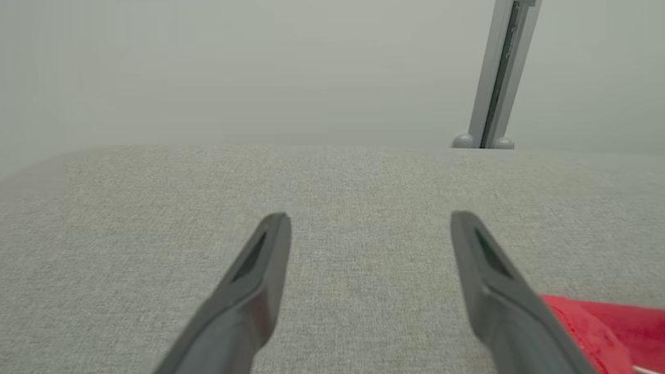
Camera distance of the point at (452, 55)? Use a full sentence. Answer: By my estimate, the point at (452, 55) is 67 cm from the camera.
Camera distance of the point at (556, 206)? Use a full sentence. Answer: By my estimate, the point at (556, 206) is 30 cm from the camera.
Camera distance of the point at (405, 12)? Use a full sentence. Answer: By my estimate, the point at (405, 12) is 64 cm from the camera.
Camera distance of the point at (242, 342)? Use a full sentence. Answer: By my estimate, the point at (242, 342) is 8 cm from the camera.
Camera distance of the point at (141, 325)? Use a full sentence. Answer: By my estimate, the point at (141, 325) is 22 cm from the camera.
Camera distance of the point at (36, 253)? Use a full sentence. Answer: By my estimate, the point at (36, 253) is 28 cm from the camera.
Estimate how far from the lens the point at (274, 278) is. Use a full sentence. Answer: In this image, the depth of the point at (274, 278) is roughly 9 cm.
How far do you reckon the point at (405, 12) is from the point at (36, 253)? Use a full sentence. Answer: The Euclidean distance from the point at (405, 12) to the point at (36, 253) measures 57 cm.
